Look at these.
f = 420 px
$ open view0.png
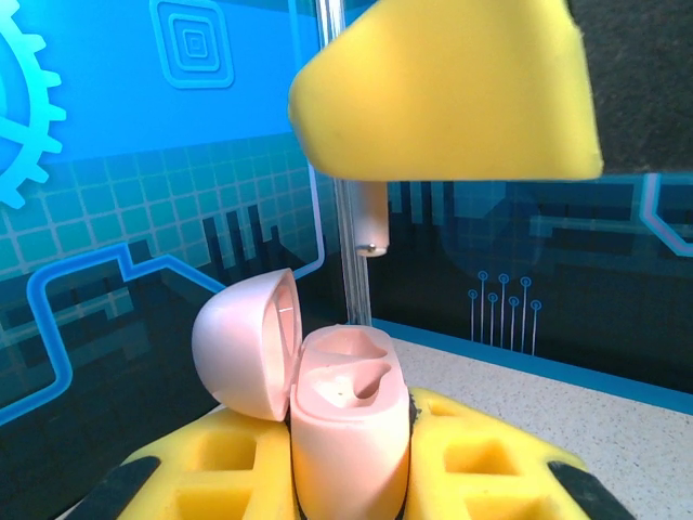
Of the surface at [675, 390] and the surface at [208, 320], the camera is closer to the surface at [208, 320].
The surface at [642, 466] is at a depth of 48.4 cm.
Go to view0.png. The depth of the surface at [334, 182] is 83.6 cm.
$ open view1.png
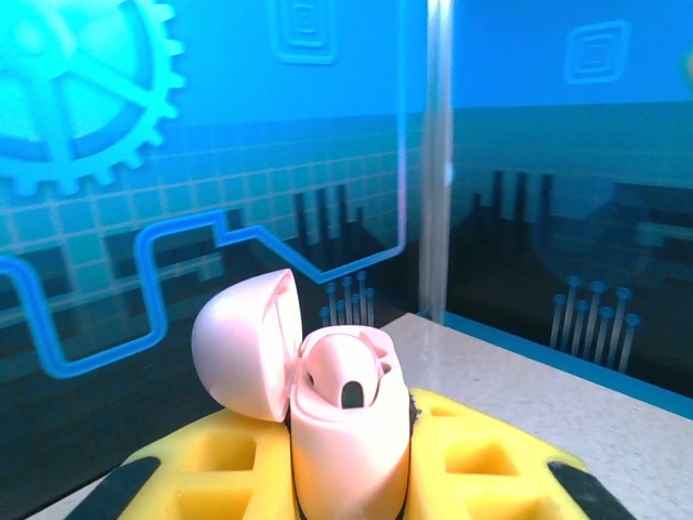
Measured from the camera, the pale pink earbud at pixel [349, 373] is 6.6 cm away.
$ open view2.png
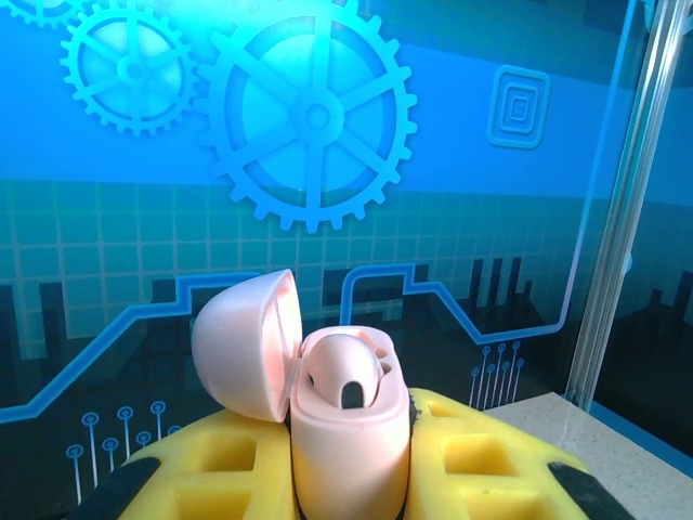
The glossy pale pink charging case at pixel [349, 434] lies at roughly 6.1 cm from the camera.
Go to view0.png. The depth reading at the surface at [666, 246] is 56.7 cm.
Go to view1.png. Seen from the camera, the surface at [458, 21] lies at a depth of 72.1 cm.
